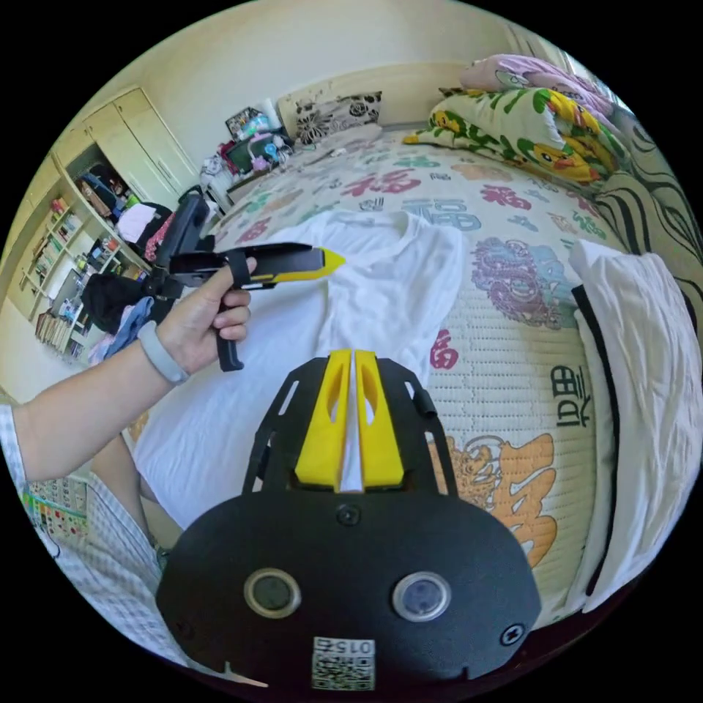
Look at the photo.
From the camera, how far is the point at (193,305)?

5.6 inches

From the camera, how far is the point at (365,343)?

7.7 inches

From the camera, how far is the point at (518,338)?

6.0 inches

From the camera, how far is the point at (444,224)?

9.5 inches

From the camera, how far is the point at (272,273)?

6.8 inches

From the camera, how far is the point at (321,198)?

15.5 inches

